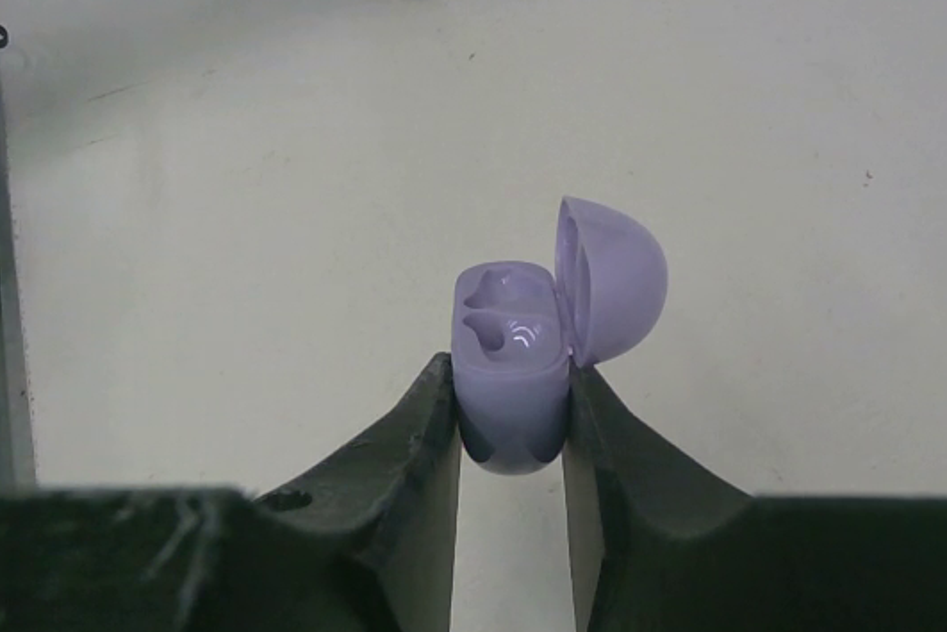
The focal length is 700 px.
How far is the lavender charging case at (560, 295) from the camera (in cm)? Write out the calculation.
Actual size ≈ 4.8 cm
Edge pixels: (460, 429), (622, 214)
Apparent size = √((622 − 460)² + (429 − 214)²) = 269 px
Distance from the camera = focal length × actual size ÷ apparent size = 700 × 4.8 ÷ 269 = 12.5 cm
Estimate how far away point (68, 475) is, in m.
0.284
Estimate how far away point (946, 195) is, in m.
0.346
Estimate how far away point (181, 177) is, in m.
0.379
